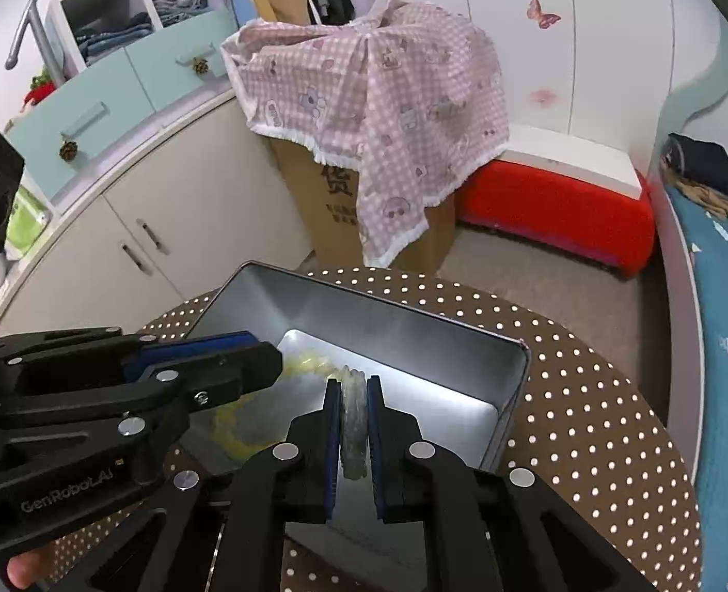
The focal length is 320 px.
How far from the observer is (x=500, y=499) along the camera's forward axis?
61 mm

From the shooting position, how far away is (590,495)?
0.108 m

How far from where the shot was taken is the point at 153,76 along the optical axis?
572 millimetres

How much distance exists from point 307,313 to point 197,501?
126mm

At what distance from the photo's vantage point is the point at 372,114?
57.7 cm

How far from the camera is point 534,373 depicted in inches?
6.35

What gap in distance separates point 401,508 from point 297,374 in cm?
13.3

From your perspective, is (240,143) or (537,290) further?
(537,290)

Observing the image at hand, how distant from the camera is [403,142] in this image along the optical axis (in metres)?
0.634

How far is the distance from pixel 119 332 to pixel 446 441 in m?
0.166

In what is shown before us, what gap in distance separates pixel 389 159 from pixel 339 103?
0.166 metres

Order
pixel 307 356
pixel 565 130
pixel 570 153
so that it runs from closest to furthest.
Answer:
pixel 307 356, pixel 570 153, pixel 565 130

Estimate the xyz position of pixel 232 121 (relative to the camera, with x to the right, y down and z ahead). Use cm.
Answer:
(-36.8, -50.8, 76.0)

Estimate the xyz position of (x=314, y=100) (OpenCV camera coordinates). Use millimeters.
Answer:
(-111, -462, 646)

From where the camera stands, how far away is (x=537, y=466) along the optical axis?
0.128 metres

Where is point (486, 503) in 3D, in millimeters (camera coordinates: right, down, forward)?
(30, 50, 61)

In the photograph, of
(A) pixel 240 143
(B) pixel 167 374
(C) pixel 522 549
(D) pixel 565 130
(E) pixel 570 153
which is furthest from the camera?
(D) pixel 565 130

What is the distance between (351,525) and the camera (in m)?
0.126

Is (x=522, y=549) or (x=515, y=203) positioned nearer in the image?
(x=522, y=549)

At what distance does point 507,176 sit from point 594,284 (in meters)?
0.533

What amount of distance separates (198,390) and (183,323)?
0.191m

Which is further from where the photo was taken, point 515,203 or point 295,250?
point 295,250

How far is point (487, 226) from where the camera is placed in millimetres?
1194
